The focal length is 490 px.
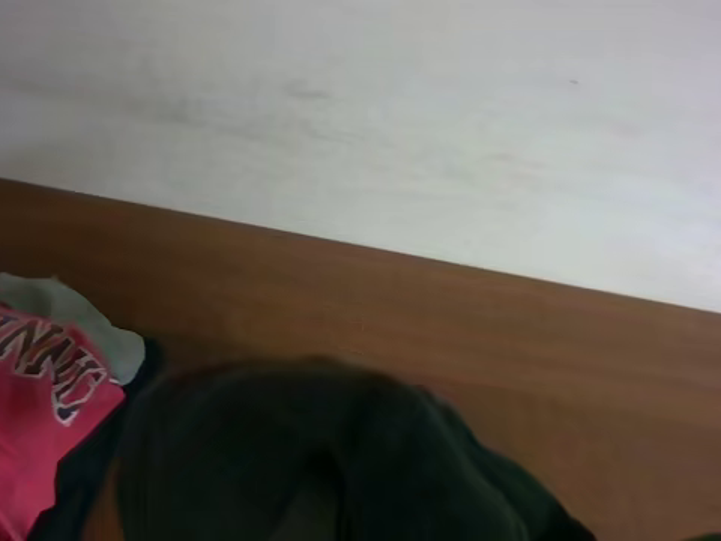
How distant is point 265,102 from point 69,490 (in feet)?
1.082

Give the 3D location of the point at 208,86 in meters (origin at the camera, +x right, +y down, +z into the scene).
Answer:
(-0.133, -0.160, 0.424)

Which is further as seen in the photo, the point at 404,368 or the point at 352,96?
the point at 404,368

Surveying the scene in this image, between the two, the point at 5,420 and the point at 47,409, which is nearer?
the point at 5,420

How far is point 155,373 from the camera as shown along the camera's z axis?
0.409m

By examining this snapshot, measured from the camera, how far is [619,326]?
52.6 centimetres

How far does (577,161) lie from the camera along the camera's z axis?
43.6 centimetres

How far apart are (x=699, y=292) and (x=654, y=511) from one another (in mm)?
264

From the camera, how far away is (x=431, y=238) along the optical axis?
1.732 ft

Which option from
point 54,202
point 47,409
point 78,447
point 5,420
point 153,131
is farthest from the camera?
point 54,202

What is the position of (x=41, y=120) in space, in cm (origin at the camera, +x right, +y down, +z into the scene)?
(-30.8, -14.4, 47.0)

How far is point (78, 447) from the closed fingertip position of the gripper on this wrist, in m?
0.300

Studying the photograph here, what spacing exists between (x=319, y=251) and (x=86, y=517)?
311mm

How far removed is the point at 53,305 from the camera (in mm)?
342

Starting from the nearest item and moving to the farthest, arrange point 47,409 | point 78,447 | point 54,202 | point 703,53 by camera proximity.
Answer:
point 47,409
point 78,447
point 703,53
point 54,202

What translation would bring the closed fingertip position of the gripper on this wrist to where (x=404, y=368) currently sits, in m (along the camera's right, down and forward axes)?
(0.041, 0.057, 0.357)

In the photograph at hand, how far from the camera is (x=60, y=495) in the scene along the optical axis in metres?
0.310

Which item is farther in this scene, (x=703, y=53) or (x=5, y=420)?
(x=703, y=53)

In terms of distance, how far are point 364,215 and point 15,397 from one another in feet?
1.114

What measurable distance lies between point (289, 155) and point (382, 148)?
90 millimetres

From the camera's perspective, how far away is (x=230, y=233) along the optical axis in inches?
20.85

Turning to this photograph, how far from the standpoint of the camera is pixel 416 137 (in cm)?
43.9

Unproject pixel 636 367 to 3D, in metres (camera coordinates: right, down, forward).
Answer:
(0.283, 0.099, 0.495)

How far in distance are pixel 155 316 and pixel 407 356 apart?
0.776 feet

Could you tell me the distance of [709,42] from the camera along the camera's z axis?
0.351m

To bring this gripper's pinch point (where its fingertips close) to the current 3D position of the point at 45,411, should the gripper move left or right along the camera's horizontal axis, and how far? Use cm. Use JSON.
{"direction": "left", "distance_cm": 17.9}

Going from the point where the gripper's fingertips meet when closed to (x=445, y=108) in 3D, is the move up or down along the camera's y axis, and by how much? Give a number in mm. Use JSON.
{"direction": "up", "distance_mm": 171}
